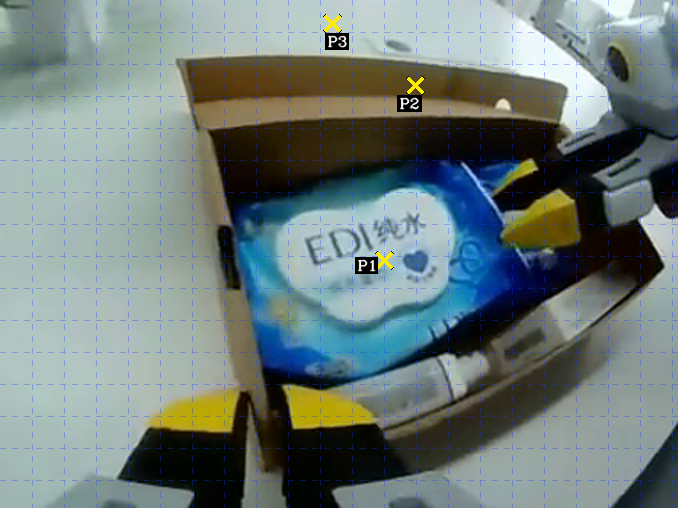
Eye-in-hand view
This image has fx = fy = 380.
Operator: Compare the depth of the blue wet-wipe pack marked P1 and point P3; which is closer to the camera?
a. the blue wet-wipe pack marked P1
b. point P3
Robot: a
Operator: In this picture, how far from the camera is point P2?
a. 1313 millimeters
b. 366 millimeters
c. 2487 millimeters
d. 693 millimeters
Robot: b
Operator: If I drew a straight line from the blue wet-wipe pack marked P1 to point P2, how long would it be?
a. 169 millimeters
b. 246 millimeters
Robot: b
